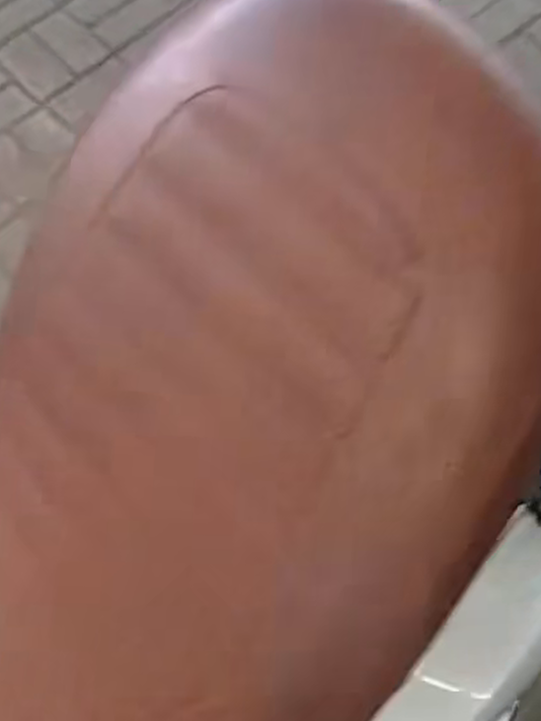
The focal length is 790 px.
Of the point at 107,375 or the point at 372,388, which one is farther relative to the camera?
the point at 107,375

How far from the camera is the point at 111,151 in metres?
0.426

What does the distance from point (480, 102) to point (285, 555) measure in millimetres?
220

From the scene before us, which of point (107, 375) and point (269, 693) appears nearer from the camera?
point (269, 693)

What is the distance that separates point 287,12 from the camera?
1.240 ft

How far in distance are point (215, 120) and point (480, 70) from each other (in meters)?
0.125

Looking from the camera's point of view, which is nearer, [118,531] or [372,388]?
[372,388]

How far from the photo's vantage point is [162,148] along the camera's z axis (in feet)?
1.322

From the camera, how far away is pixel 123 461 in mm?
429

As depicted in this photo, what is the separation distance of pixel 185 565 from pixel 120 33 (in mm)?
1854

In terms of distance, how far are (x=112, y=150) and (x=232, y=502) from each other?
0.192 meters

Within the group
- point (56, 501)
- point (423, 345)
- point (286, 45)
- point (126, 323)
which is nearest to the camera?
point (423, 345)

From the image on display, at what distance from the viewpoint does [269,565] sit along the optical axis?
0.375 metres

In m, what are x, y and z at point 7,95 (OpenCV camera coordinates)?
(-0.636, -0.639, 2.029)

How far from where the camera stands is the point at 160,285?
405 mm

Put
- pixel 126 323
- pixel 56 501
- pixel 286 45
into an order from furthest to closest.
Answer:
1. pixel 56 501
2. pixel 126 323
3. pixel 286 45

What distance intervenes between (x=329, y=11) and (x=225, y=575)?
27.1 cm

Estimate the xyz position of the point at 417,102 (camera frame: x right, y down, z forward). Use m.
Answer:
(0.064, -0.112, 0.351)

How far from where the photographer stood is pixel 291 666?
0.380 meters

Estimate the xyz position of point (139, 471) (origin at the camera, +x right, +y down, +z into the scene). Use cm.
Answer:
(-6.9, 6.0, 42.1)

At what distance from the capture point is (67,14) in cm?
207.3

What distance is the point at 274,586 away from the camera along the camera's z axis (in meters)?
0.375

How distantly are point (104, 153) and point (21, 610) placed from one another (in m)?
0.270
